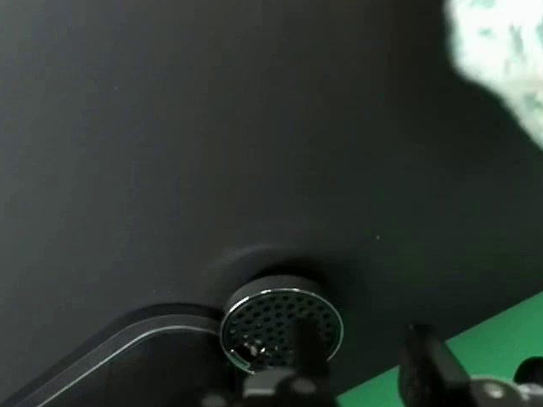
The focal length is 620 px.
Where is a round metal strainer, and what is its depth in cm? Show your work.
Location: (280, 299)
Edge pixels: (220, 331), (337, 311)
Size in the image = √((337 - 220)² + (331 - 311)²) = 119 px
Actual size ≈ 8.5 cm
Depth = focal length × actual size / size in the image = 620 × 8.5 / 119 = 44.3 cm
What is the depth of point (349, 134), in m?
0.392
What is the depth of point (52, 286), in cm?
45.8
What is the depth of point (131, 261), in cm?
44.7
